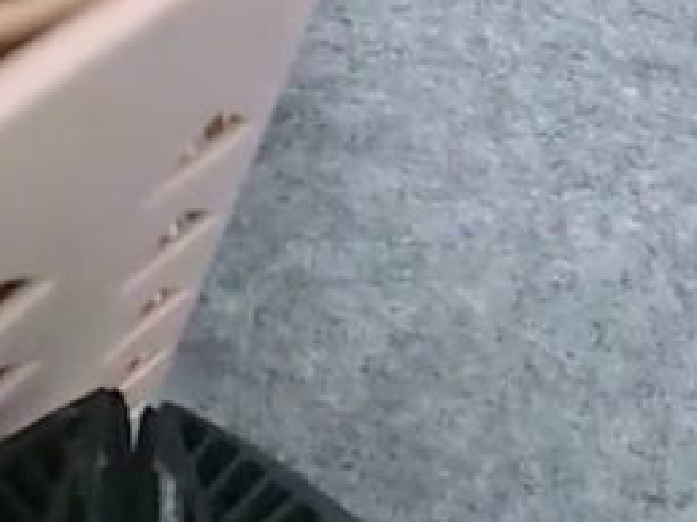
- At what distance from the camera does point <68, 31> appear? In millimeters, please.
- 77 millimeters
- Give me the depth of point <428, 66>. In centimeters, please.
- 30.6 centimeters
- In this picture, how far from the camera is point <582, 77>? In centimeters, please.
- 31.7 centimeters
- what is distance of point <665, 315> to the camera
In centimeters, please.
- 28.3 centimeters
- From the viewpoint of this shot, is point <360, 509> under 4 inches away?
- No
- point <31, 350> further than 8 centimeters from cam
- Yes
